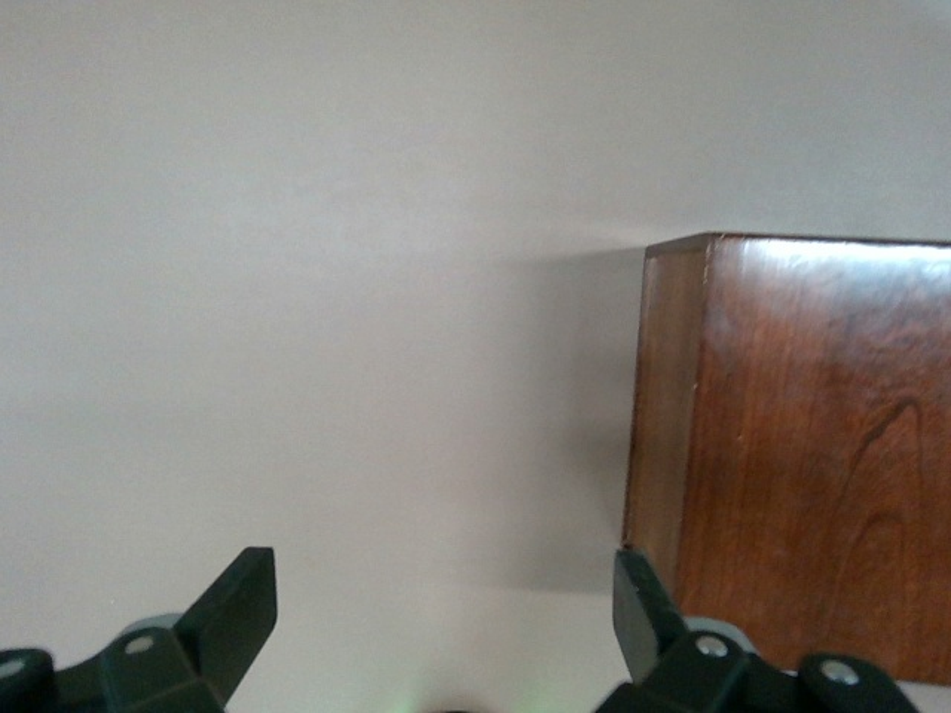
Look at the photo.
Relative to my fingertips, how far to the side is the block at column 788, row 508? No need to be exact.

right by 25 centimetres

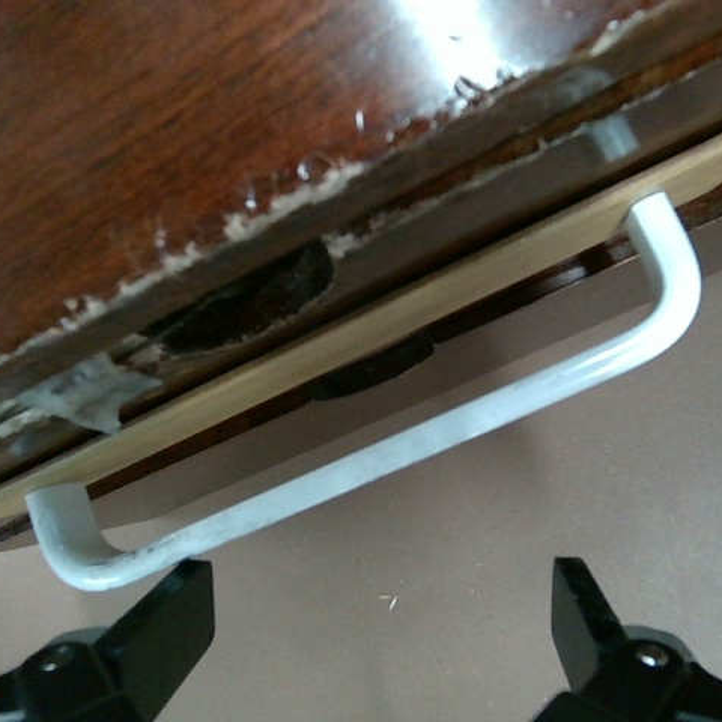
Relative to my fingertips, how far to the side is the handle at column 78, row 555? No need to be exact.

left by 7 centimetres

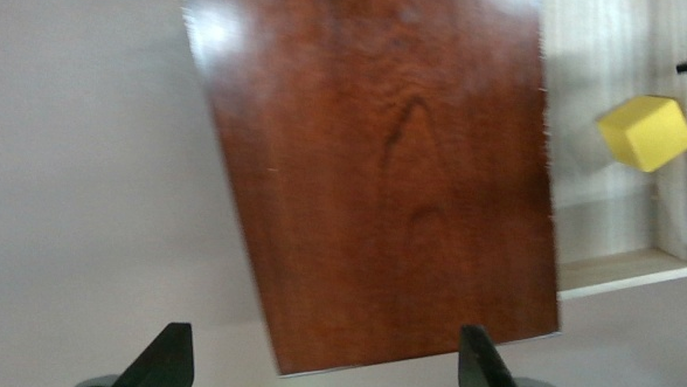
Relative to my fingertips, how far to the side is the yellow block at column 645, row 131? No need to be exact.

right by 27 centimetres

